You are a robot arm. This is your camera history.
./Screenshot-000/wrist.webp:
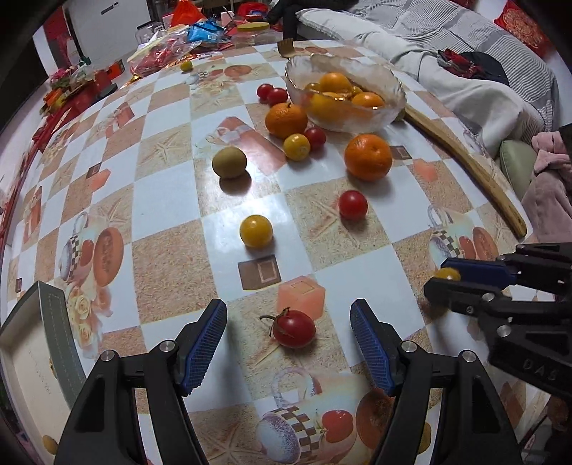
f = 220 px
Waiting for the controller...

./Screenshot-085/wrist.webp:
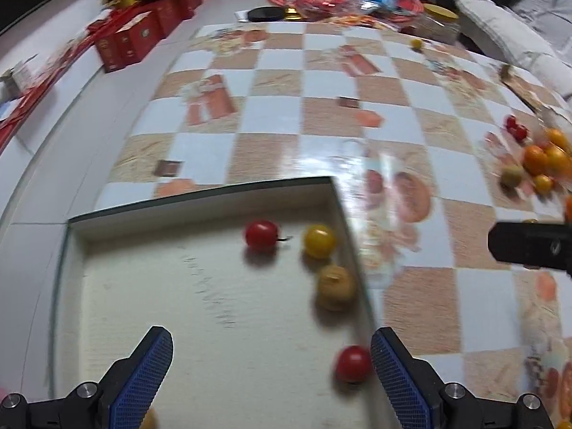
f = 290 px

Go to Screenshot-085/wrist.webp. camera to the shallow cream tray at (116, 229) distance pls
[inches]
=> It's roughly 8.3 in from the lens.
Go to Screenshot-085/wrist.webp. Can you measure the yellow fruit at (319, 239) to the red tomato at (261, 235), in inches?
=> That's roughly 1.5 in.
